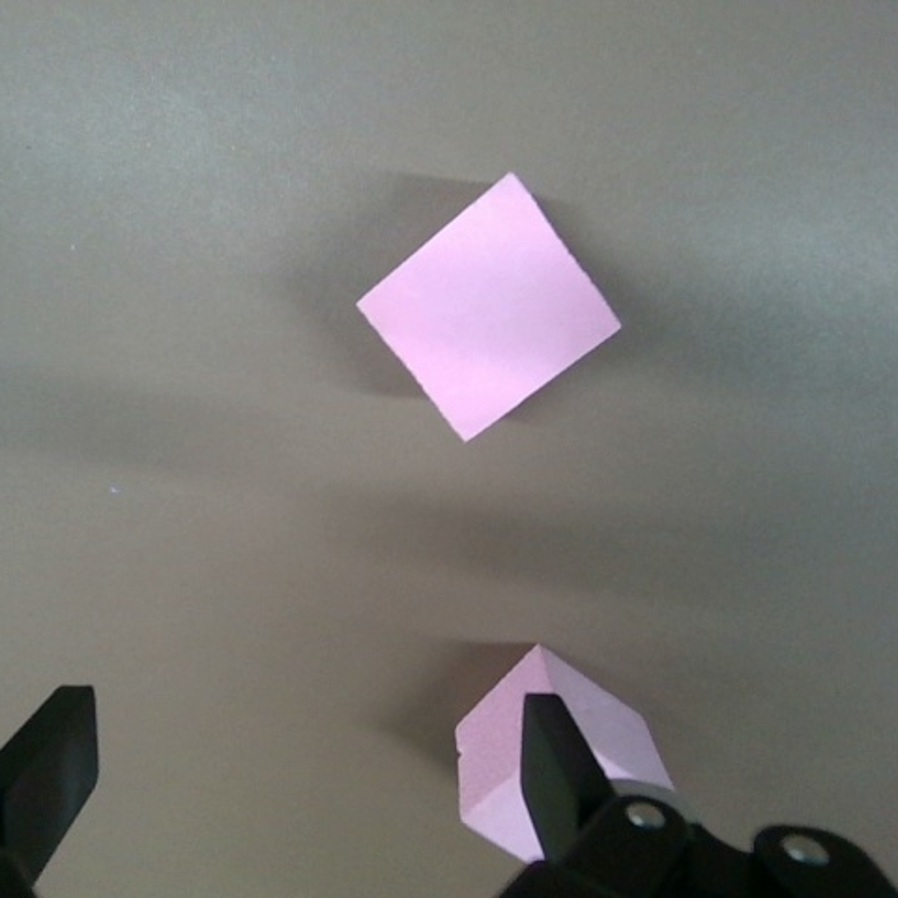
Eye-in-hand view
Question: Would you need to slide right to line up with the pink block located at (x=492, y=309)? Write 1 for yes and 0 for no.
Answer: 1

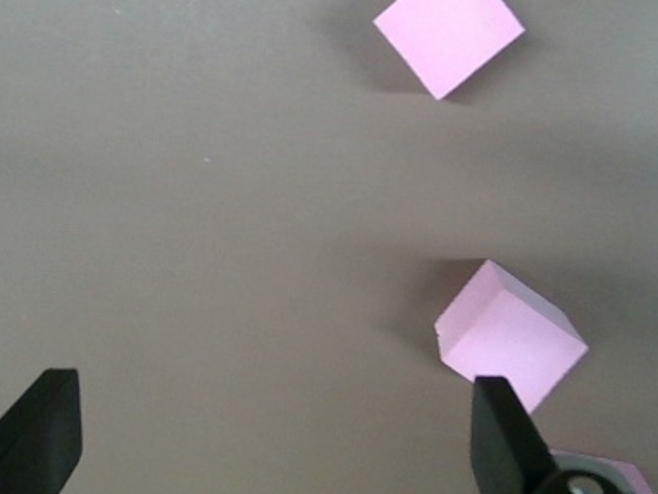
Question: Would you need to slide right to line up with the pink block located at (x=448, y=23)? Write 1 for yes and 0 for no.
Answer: 1

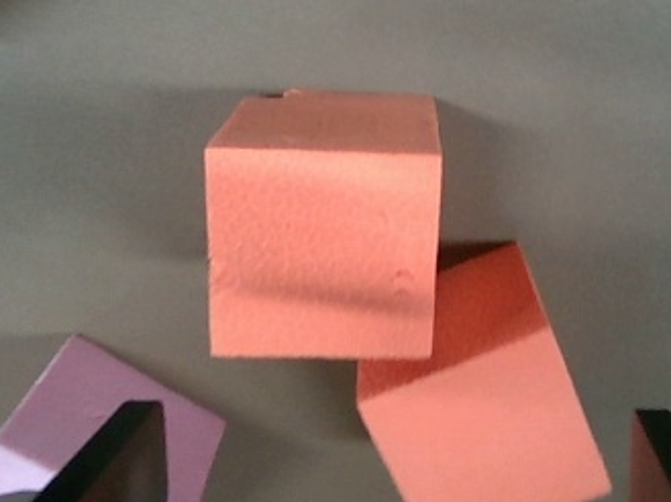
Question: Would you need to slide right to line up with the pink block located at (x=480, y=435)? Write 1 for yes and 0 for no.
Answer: 1

